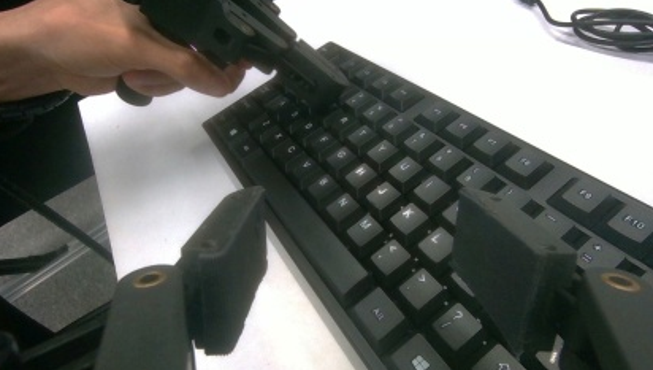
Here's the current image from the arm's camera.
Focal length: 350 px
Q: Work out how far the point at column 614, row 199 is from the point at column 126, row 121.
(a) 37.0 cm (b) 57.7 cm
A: a
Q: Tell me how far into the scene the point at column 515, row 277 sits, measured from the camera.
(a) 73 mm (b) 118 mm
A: a
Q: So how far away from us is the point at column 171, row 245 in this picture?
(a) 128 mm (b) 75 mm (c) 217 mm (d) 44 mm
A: c
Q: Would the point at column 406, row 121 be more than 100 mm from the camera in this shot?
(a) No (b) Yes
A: b
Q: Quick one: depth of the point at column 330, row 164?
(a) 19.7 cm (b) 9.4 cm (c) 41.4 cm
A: a
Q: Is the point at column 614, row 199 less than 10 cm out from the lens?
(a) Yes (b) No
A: b
